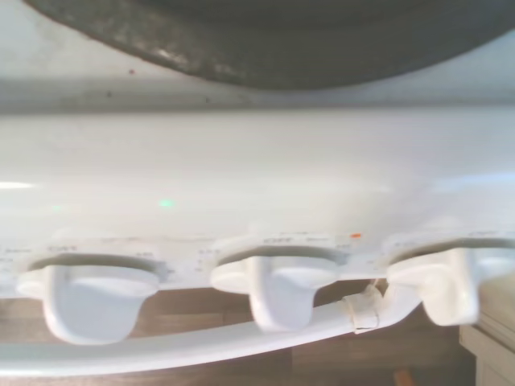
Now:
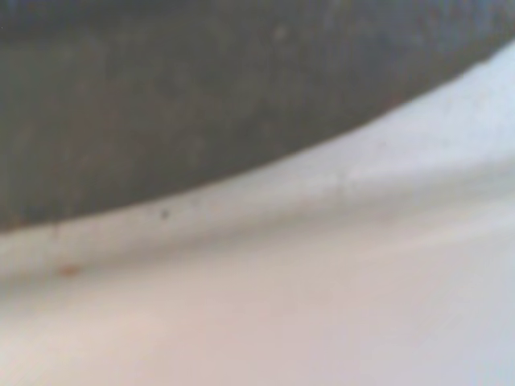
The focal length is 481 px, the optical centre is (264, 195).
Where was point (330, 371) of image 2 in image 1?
[369, 153]
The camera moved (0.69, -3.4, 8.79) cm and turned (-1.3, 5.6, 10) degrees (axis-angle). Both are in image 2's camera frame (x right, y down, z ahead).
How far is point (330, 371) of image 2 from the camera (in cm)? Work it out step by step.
In image 1: (369, 153)
Lens distortion: small
Without the rotation = (369, 153) rotated by (1.3, -5.6, -10) degrees = (311, 129)
Disparity in y = 129 − 371 = -242 px
Pixels from centre = 129 − 195 = -66 px
Depth = (focal length × move down − pixels from centre × move ahead) / disparity = (481 × (-3.4) − (-66) × 8.79) / (-242) = (-1635.4 − (-580.14)) / (-242) = -1055.26 / (-242) = 4.4 cm
